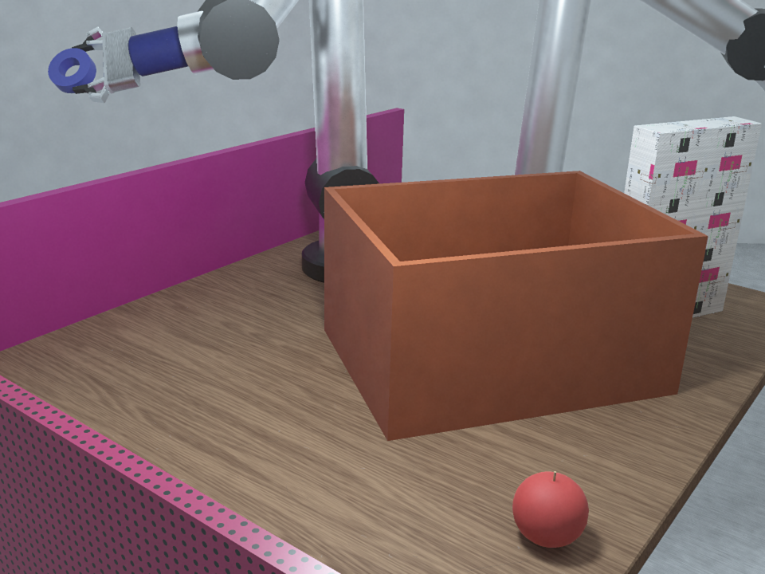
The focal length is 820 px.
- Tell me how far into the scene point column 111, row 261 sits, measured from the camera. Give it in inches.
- 49.2 inches
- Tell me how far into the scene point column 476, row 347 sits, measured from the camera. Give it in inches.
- 37.4 inches
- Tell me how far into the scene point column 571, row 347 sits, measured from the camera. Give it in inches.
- 39.2 inches
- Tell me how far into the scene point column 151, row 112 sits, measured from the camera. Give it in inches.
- 140.7 inches
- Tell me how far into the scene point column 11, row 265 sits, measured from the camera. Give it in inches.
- 44.1 inches
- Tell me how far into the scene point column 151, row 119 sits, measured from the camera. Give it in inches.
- 141.2 inches
